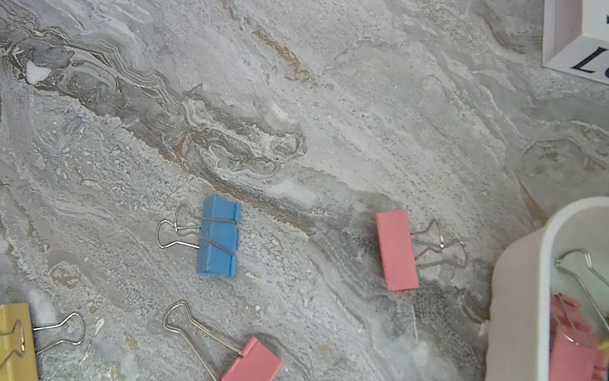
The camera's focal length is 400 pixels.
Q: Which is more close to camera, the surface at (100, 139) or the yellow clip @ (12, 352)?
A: The yellow clip @ (12, 352) is nearer.
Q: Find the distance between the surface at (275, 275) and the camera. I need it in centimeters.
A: Estimated at 28.4 centimetres.
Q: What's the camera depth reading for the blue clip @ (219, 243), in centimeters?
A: Somewhere near 26.9 centimetres.
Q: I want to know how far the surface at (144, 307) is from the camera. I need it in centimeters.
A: It's about 25.9 centimetres away.
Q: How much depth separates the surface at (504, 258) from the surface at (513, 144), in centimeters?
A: About 5.4 centimetres further away.
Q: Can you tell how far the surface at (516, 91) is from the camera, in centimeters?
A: Maybe 37.1 centimetres.
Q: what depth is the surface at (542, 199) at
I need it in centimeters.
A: Depth: 34.3 centimetres.
